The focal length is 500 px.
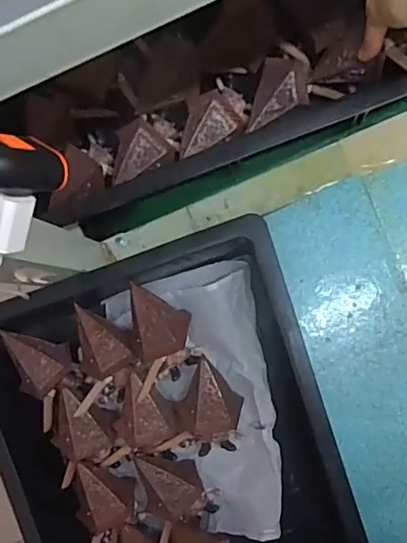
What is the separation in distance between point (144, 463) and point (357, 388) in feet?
0.775

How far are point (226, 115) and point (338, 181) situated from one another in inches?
5.15

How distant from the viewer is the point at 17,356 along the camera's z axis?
50.0 cm

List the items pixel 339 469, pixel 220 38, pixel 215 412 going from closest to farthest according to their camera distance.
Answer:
pixel 339 469 → pixel 215 412 → pixel 220 38

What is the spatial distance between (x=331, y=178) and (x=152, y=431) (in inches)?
12.45

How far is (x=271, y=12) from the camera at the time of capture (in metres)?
0.519

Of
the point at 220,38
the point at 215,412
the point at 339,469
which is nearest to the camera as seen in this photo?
the point at 339,469

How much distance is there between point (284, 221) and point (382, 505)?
12.62 inches

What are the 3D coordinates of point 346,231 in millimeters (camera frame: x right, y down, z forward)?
(149, -40, 524)

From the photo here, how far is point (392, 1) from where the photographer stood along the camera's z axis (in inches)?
14.67

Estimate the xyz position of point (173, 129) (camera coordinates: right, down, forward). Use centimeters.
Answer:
(-3.0, -14.3, 54.8)

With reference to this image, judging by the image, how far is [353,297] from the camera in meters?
0.519

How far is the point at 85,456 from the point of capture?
498 millimetres

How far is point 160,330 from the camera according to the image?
1.566ft

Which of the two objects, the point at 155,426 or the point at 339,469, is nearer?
the point at 339,469

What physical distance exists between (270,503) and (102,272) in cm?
27.8

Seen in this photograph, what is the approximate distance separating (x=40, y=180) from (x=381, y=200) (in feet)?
1.181

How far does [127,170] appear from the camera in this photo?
533 millimetres

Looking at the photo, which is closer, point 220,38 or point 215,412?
point 215,412

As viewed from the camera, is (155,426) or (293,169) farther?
(293,169)

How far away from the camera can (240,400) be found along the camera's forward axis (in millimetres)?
489

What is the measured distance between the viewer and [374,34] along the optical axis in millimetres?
423

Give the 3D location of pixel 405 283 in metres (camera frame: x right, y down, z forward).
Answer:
(0.210, 0.014, 0.513)
